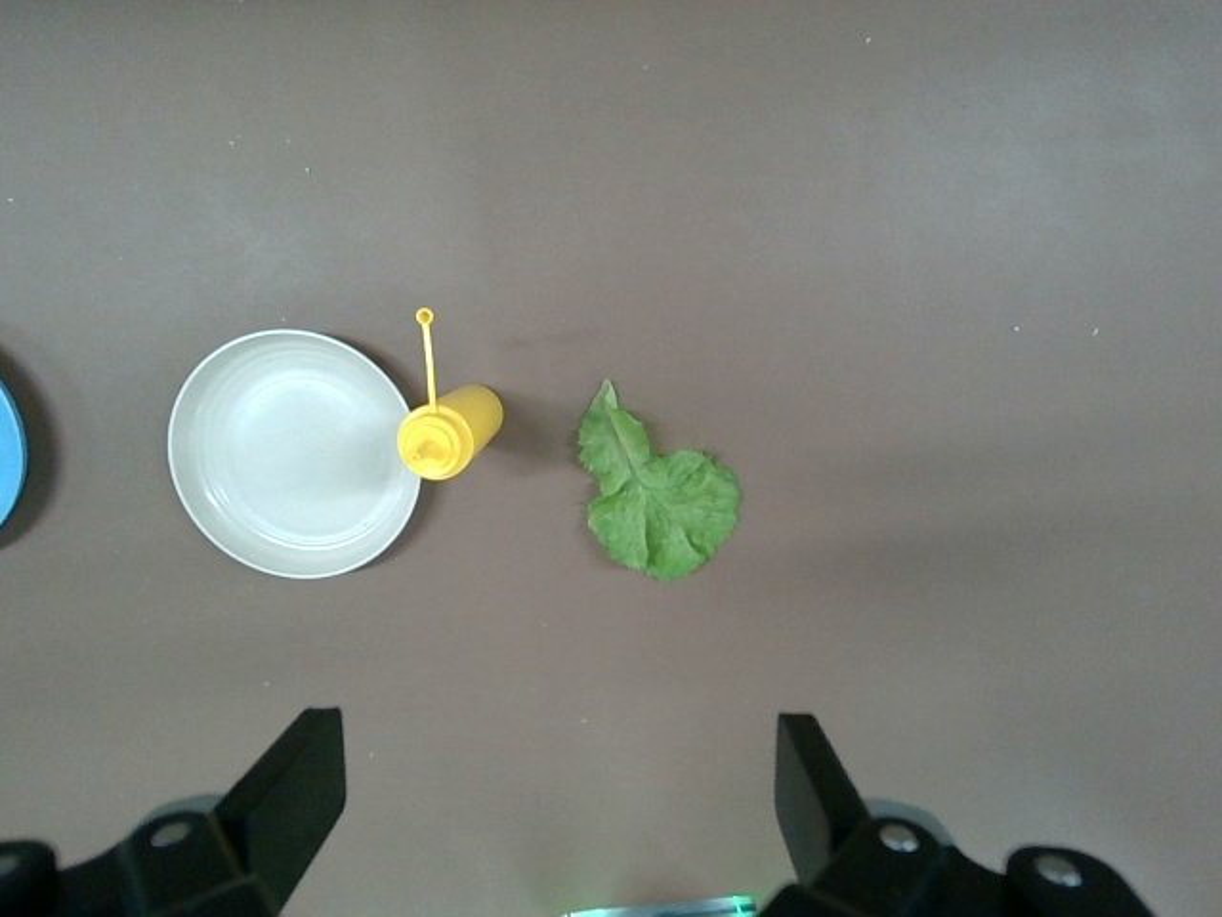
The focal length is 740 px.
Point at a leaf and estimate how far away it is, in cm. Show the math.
Location: (663, 511)
Edges: (579, 447), (717, 547)
Span in pixels = sqrt((717 - 579)**2 + (547 - 447)**2) = 170 px
Physical span ~ 14.0 cm
Distance from the camera = focal length * physical span / span in pixels = 740 * 14.0 / 170 = 60.9 cm
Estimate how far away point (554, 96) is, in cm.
54.5
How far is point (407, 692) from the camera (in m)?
0.640
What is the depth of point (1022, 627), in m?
0.632
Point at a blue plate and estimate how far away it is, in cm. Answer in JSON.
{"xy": [10, 419], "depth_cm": 57.2}
